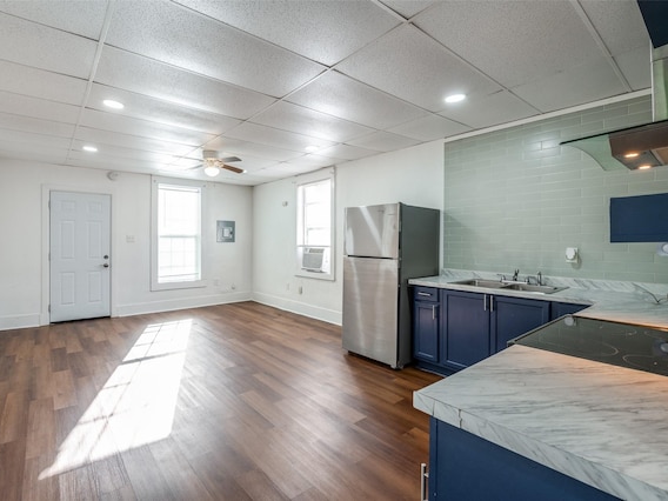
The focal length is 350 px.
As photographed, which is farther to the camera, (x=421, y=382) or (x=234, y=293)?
(x=234, y=293)

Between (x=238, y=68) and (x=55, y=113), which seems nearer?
(x=238, y=68)

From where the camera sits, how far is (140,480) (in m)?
1.90

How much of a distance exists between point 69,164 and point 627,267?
696 centimetres

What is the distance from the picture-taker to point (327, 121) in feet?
11.1

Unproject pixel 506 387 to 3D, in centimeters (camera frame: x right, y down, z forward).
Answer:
(47, 38, 98)

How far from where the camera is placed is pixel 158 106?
2.95 m

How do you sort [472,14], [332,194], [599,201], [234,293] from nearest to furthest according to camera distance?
[472,14] < [599,201] < [332,194] < [234,293]

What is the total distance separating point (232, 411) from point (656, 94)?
10.5ft

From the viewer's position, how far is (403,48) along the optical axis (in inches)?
84.5

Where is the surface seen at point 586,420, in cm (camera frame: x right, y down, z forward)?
(56, 38, 81)

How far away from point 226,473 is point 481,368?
65.2 inches

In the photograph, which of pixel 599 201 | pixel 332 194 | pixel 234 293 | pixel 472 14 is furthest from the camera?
pixel 234 293

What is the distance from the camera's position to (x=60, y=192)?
17.2 feet

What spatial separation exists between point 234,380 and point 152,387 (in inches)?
28.5

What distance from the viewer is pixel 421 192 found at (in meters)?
4.29

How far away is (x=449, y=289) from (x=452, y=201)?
1.14 meters

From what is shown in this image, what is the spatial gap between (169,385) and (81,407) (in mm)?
673

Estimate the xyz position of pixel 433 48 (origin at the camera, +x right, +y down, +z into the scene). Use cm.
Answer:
(60, -123, 216)

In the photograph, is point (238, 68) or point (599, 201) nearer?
point (238, 68)

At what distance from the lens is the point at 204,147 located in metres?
4.30

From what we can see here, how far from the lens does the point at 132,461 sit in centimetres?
206

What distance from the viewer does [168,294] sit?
633 cm
